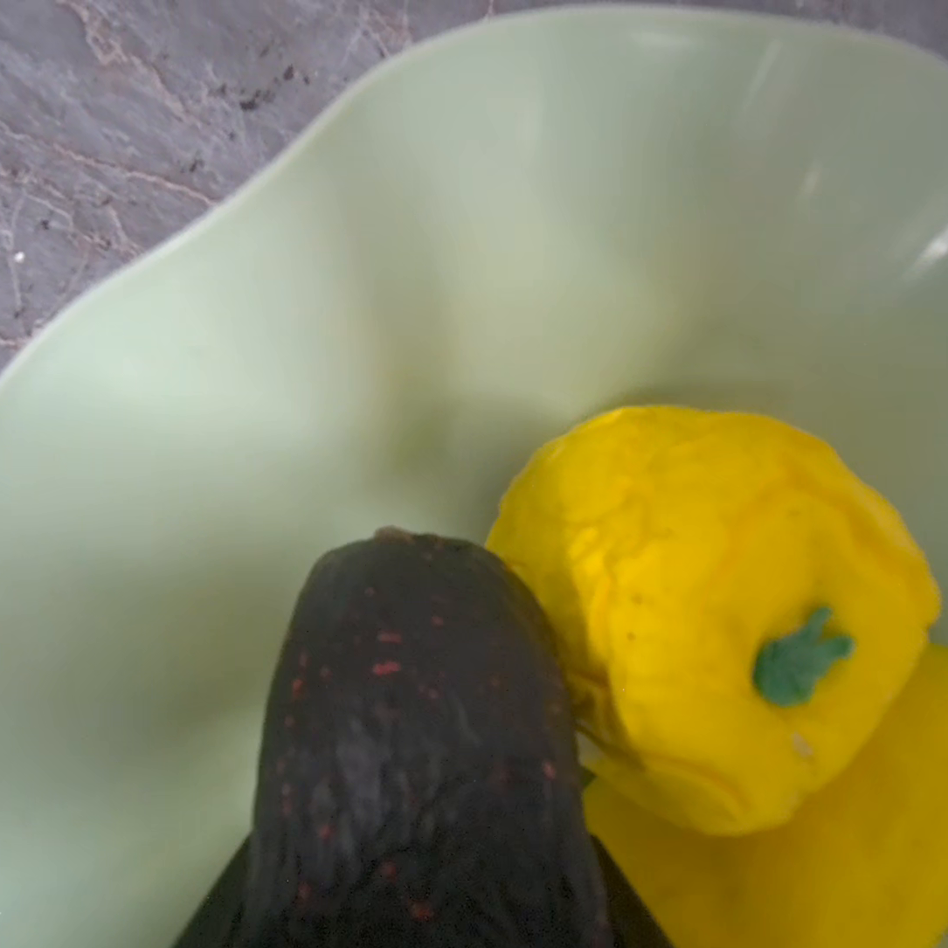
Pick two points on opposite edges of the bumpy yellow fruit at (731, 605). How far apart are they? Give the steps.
Real span ≈ 6.0 cm
Edges: (639, 408), (817, 789)
Span in the image = √((817 − 639)² + (789 − 408)²) = 421 px
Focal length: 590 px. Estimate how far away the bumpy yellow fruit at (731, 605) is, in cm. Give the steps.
Depth = focal length × real span ÷ span in the image = 590 × 6.0 ÷ 421 = 8.4 cm
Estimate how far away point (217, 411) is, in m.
0.090
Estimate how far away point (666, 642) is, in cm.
8.3
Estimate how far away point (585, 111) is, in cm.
7.7
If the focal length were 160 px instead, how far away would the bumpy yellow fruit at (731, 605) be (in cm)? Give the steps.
Depth = focal length × real span ÷ span in the image = 160 × 6.0 ÷ 421 = 2.3 cm
